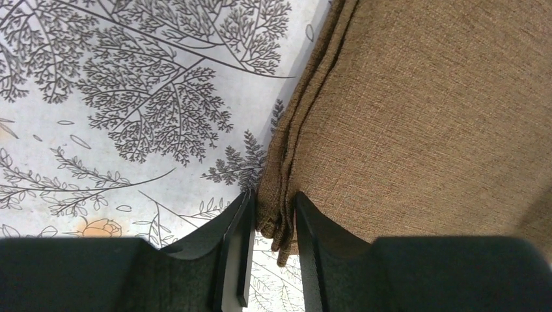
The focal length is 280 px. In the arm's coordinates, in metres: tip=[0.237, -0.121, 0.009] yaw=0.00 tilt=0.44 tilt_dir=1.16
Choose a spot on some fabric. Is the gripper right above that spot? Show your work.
Fabric: pixel (411, 144)
Where the gripper would land: (273, 194)
Error right in the picture: about 0.077 m
Error up in the picture: about 0.022 m
Picture right, in the arm's axes = (cos(yaw), sin(yaw)) = (cos(0.00), sin(0.00)) = (1.000, 0.000)
Picture up, in the arm's axes = (-sin(yaw), cos(yaw)) = (0.000, 1.000)
Move = error right * picture right + error up * picture up = 0.077 * (1.000, 0.000) + 0.022 * (0.000, 1.000) = (0.077, 0.022) m
Target = tip + move = (0.237, -0.121) + (0.077, 0.022) = (0.314, -0.099) m
Distance to move = sqrt(0.077^2 + 0.022^2) = 0.080 m
Lined up (within 0.02 m)? 0.080 >= 0.02, so no
